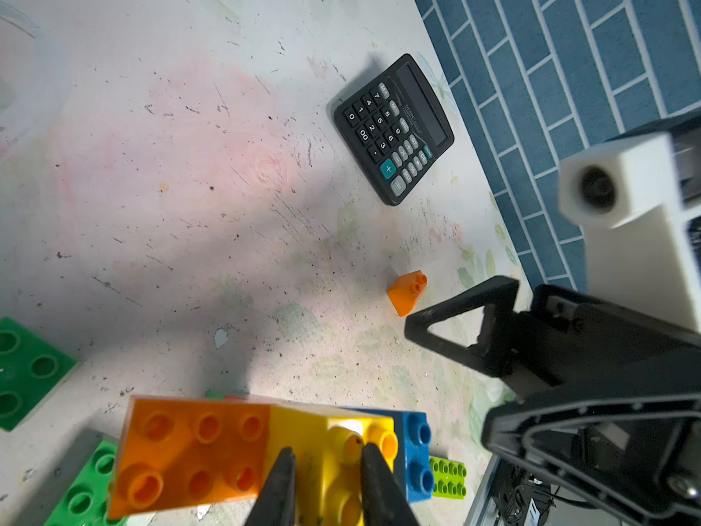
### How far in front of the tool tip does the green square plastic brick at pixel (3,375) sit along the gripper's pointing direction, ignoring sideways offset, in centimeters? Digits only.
2.7

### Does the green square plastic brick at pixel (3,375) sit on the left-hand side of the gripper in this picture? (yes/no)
Yes

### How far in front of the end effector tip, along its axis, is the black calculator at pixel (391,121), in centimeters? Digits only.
32.3

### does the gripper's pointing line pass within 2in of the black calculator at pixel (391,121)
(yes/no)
No

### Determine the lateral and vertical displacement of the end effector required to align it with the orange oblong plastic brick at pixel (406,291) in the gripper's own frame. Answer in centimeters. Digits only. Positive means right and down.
+8.1, +5.8

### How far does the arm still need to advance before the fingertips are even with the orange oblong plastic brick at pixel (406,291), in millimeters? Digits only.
206

